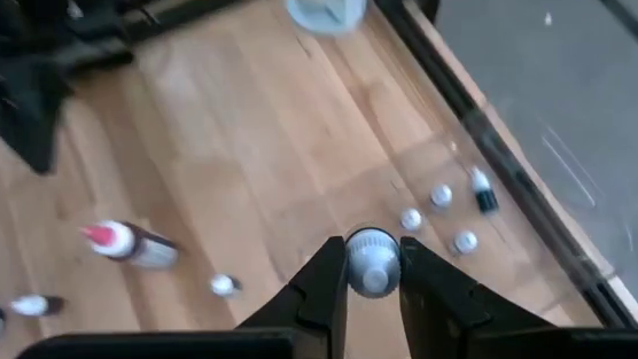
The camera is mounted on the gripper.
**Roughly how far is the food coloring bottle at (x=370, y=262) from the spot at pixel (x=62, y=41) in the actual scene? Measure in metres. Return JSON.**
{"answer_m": 0.306}

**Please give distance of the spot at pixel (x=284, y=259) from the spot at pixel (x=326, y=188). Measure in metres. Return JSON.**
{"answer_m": 0.089}

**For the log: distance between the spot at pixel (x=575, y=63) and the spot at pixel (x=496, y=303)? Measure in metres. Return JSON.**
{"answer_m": 1.737}

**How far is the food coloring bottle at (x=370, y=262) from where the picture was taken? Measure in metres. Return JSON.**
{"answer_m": 0.095}

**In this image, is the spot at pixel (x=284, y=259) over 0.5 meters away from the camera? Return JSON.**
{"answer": false}

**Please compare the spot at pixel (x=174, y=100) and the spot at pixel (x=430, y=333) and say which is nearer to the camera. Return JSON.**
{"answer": "spot at pixel (x=430, y=333)"}

